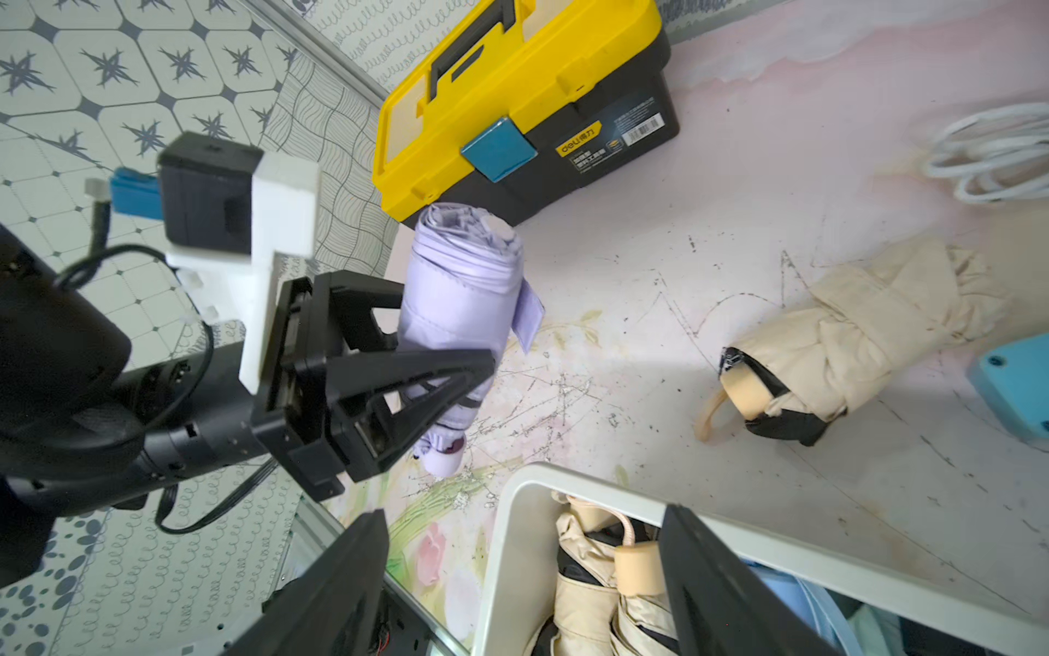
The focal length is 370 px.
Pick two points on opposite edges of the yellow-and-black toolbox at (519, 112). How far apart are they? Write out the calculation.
Real span ≈ 37.0 cm
Edge pixels: (381, 112), (674, 112)
Span in pixels = 674 − 381 = 293 px
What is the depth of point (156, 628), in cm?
55.9
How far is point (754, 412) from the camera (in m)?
0.26
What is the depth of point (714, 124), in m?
0.40
